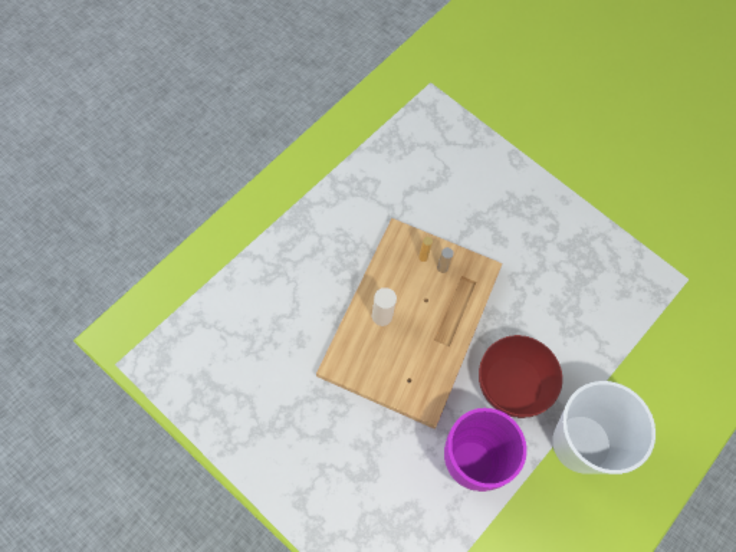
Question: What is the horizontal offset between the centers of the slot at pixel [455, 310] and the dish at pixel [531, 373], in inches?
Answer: 3.6

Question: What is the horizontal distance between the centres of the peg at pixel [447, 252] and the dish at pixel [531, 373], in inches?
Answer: 5.4

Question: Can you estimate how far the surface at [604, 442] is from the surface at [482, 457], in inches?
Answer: 4.7

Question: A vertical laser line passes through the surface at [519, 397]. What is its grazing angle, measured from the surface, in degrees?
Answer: 90

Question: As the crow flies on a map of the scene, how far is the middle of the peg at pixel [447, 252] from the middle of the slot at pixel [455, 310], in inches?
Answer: 1.9

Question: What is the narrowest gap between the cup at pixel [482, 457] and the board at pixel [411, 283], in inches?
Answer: 0.8

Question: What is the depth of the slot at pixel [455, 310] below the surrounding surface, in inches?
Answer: 0.3

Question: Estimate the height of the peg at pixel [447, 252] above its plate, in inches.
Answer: 1.4

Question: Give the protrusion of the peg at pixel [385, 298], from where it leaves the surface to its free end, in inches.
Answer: 2.0

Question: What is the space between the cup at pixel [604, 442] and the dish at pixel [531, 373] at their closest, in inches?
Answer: 0.5

